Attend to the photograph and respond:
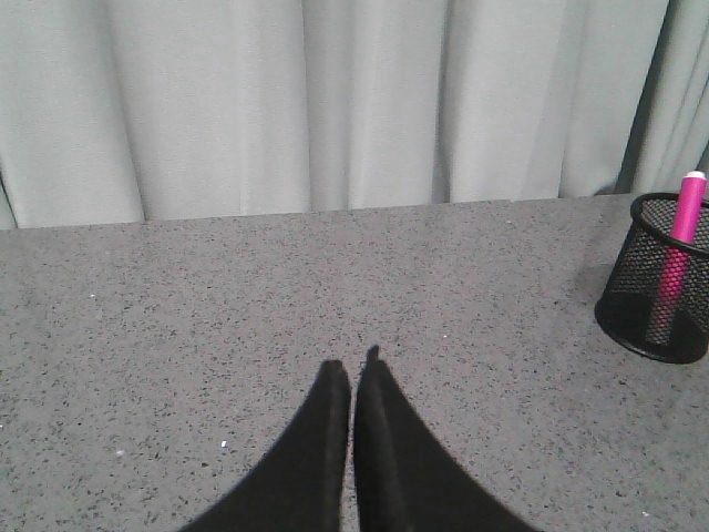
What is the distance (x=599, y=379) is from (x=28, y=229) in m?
0.481

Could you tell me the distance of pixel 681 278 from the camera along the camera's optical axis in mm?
371

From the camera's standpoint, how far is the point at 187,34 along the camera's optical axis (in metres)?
0.455

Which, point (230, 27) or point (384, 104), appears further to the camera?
point (384, 104)

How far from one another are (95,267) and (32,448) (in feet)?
0.567

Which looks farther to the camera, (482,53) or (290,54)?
(482,53)

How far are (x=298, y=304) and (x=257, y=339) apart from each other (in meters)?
0.049

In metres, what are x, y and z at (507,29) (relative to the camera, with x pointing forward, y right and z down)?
(0.491, 0.136, -0.191)

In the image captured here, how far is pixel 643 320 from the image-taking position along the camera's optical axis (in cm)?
40.3

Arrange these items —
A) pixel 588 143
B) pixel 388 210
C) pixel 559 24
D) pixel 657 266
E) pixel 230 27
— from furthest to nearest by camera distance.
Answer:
pixel 588 143, pixel 388 210, pixel 559 24, pixel 230 27, pixel 657 266

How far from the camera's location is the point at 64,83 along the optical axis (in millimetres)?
435

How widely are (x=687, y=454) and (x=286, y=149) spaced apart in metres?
0.377

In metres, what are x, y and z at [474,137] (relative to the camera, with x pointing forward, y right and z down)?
(0.551, 0.120, -0.107)

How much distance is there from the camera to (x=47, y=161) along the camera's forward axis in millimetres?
464

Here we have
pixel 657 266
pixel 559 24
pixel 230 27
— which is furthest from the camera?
pixel 559 24

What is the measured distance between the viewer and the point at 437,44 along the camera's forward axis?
506mm

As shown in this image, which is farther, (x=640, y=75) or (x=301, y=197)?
(x=640, y=75)

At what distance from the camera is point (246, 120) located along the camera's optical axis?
0.477 m

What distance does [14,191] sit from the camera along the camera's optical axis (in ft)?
1.552

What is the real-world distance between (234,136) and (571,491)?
1.255 ft

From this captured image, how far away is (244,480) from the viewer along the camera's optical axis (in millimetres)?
70

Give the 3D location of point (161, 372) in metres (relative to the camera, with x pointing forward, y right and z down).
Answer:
(0.358, -0.127, 0.084)

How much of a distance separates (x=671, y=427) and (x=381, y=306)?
208mm
